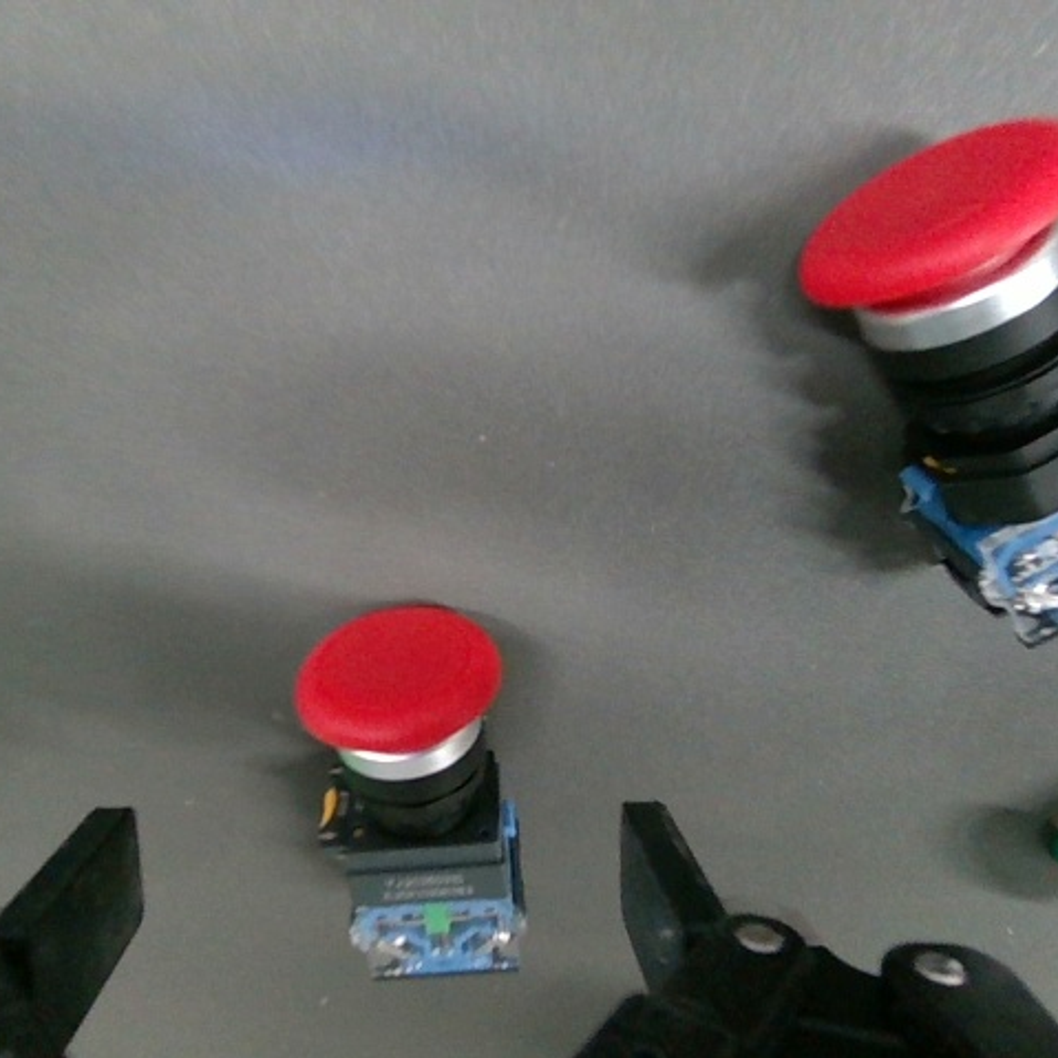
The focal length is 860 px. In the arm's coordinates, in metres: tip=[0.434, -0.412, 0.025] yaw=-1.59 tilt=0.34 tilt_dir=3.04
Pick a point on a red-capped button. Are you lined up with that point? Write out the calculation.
Red-capped button: at (411, 791)
Spot straight below the gripper: (384, 856)
Error right in the image ≈ 0.006 m
Error up in the image ≈ 0.015 m
Image right, in the arm's axes = (cos(yaw), sin(yaw)) = (cos(-1.59), sin(-1.59)) = (-0.019, -1.000)
Image up, in the arm's axes = (-sin(yaw), cos(yaw)) = (1.000, -0.019)
Move = error right × image right + error up × image up = 0.006 × (-0.019, -1.000) + 0.015 × (1.000, -0.019) = (0.015, -0.006) m
Goal = tip + move = (0.434, -0.412) + (0.015, -0.006) = (0.449, -0.418) m
Length of the move = √(0.015² + (-0.006)²) = 0.016 m
Lined up (within 0.02 m)? 0.016 < 0.02, so yes
